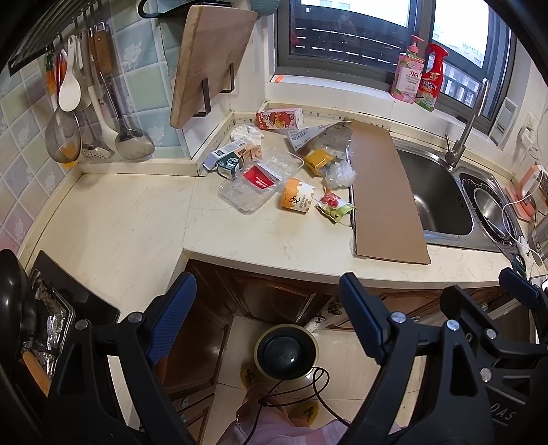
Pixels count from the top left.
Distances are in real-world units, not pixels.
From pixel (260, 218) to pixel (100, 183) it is 52.6 cm.
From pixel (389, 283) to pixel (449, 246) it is 19.9 cm.
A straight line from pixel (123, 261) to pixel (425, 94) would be 105.6 cm long.
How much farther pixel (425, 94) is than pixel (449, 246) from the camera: 18.7 cm.
